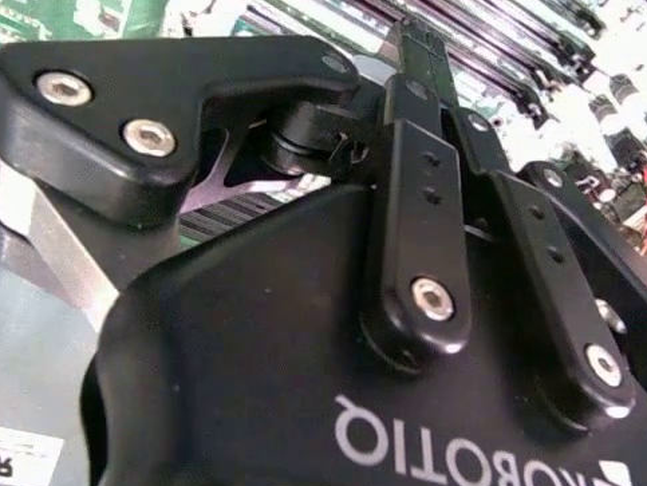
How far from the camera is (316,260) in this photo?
6.9 centimetres

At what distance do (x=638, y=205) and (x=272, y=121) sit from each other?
0.560 ft

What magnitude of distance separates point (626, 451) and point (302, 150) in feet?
0.246

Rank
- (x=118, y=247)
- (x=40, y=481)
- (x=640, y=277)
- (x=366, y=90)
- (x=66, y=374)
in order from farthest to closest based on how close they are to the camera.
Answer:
(x=66, y=374), (x=40, y=481), (x=366, y=90), (x=640, y=277), (x=118, y=247)

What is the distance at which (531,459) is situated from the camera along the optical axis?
0.059 m

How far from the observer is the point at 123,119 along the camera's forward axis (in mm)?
73

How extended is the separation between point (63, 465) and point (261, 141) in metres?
0.134

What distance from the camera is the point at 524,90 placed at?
183 millimetres

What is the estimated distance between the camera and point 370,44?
0.587 feet

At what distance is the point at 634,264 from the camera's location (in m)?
0.097

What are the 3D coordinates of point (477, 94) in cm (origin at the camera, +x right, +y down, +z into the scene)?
(5.6, -5.4, 19.0)

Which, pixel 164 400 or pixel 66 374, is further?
pixel 66 374

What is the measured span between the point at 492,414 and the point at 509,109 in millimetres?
157

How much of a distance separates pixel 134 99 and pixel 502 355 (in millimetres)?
62

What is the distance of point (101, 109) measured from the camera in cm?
7.2

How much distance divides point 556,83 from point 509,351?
0.135 m

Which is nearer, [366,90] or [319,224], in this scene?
[319,224]

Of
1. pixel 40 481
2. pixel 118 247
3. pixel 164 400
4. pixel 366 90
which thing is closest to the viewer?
pixel 164 400

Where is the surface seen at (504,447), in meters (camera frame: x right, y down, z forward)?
(0.021, 0.023, 0.059)

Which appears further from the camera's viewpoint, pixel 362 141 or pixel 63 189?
pixel 362 141

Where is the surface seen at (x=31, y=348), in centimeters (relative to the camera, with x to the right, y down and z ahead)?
(-10.3, 3.7, 19.3)

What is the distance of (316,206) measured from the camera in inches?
3.03

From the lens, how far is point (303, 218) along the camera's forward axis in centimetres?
7.4
